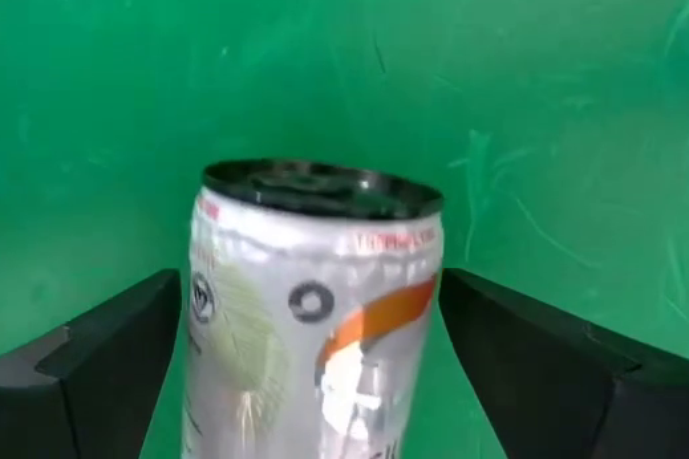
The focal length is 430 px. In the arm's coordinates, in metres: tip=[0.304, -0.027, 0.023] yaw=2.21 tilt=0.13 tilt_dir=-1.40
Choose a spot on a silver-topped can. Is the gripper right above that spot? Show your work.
Silver-topped can: pixel (316, 234)
Spot straight below the gripper: (324, 294)
Error right in the picture ≈ -0.003 m
Error up in the picture ≈ 0.023 m
Picture right, in the arm's axes = (cos(yaw), sin(yaw)) = (cos(2.21), sin(2.21)) = (-0.597, 0.803)
Picture up, in the arm's axes = (-sin(yaw), cos(yaw)) = (-0.803, -0.597)
Move = error right · picture right + error up · picture up = -0.003 · (-0.597, 0.803) + 0.023 · (-0.803, -0.597) = (-0.017, -0.016) m
Target = tip + move = (0.304, -0.027) + (-0.017, -0.016) = (0.287, -0.043) m
Distance to move = √((-0.017)² + (-0.016)²) = 0.023 m
Lined up (within 0.02 m)? 0.023 ≥ 0.02, so no
